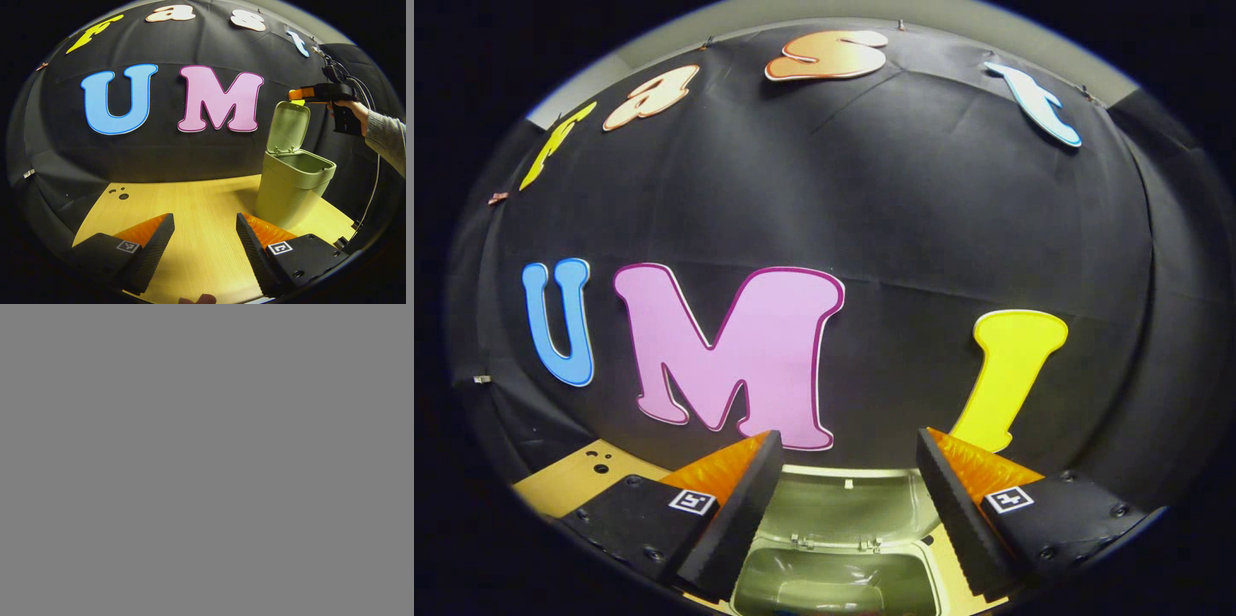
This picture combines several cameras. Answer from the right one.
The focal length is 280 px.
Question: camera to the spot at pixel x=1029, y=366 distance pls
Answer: 301 mm

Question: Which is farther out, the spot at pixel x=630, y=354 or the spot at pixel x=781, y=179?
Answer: the spot at pixel x=630, y=354

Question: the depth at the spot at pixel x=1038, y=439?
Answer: 334 mm

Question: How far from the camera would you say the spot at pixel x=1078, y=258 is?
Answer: 266 mm

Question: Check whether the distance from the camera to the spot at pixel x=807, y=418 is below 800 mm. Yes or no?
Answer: yes

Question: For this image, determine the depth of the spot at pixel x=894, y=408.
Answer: 342 mm

